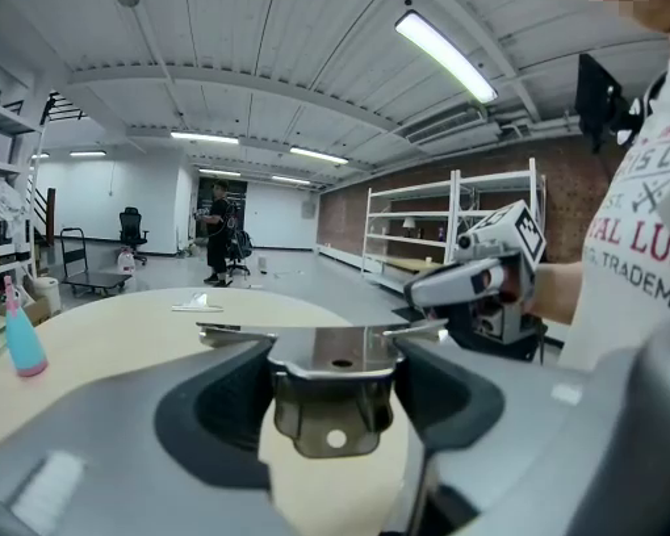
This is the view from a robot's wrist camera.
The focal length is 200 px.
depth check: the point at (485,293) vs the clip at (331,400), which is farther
The point at (485,293)
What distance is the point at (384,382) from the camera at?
9cm
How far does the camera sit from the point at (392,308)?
276cm
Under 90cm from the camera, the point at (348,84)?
No
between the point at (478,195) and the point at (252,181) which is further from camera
The point at (252,181)
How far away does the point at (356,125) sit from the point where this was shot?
263cm
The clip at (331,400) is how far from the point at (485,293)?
19cm
